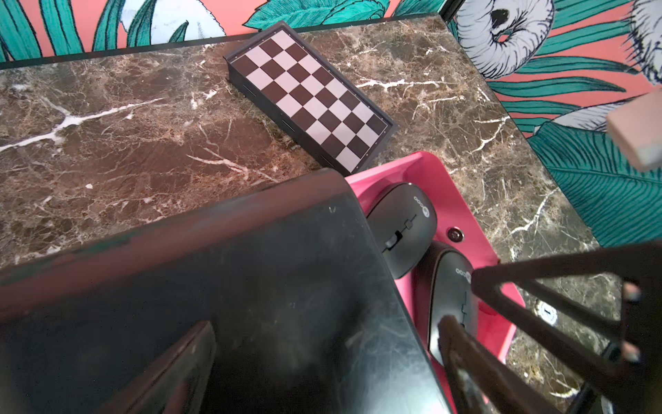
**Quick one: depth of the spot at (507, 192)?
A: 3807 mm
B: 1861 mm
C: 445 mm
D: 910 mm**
C

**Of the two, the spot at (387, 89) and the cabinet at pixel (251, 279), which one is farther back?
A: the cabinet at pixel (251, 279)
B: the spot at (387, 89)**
B

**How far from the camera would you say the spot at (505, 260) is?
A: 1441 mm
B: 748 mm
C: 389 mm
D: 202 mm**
C

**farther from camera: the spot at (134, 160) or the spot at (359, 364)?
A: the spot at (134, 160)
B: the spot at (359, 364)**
A

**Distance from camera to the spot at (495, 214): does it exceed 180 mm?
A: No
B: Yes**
B

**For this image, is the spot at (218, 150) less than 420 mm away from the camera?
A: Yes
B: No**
A

